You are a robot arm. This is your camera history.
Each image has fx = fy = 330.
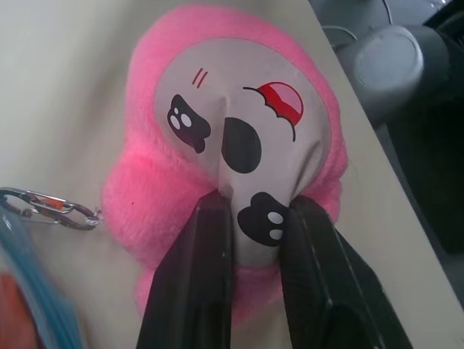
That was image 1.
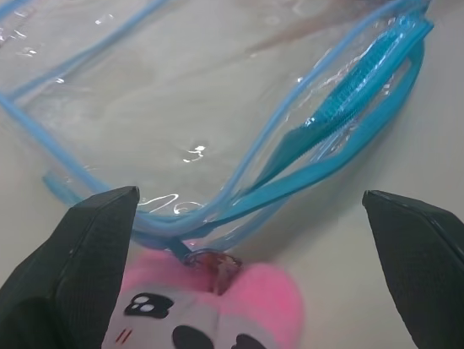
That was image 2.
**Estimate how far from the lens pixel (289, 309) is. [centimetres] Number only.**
13.5

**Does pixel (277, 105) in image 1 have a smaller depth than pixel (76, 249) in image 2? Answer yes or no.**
No.

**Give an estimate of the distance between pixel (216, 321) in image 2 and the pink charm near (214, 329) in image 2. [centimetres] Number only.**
0.4

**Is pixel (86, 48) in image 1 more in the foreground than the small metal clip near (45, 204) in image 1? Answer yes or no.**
No.

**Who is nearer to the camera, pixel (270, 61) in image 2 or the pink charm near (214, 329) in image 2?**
pink charm near (214, 329) in image 2

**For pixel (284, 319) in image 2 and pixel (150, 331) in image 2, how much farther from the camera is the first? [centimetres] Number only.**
2.9

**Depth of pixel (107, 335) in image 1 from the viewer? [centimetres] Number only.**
11.5

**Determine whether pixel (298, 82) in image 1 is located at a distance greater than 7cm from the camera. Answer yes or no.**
Yes.

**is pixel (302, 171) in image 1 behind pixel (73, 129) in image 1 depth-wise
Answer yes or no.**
No.

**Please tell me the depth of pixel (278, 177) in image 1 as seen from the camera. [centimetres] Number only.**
8.2

